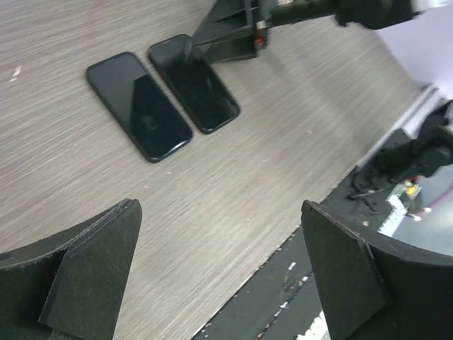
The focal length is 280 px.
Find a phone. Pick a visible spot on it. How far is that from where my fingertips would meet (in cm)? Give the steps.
Where the fingertips would meet: pixel (220, 205), depth ≈ 14.9 cm
Phone: pixel (120, 79), depth ≈ 35.9 cm
Forward = object depth - fingertip depth = 35.9 - 14.9 = 21.0 cm
Right of the fingertips ≈ -13.5 cm
Down from the fingertips ≈ -13.7 cm
Distance = sqrt(forward^2 + right^2 + down^2) = sqrt(21.0^2 + (-13.5)^2 + (-13.7)^2) = 28.5 cm
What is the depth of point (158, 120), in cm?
36.4
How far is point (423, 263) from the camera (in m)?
0.06
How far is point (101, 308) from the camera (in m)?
0.10
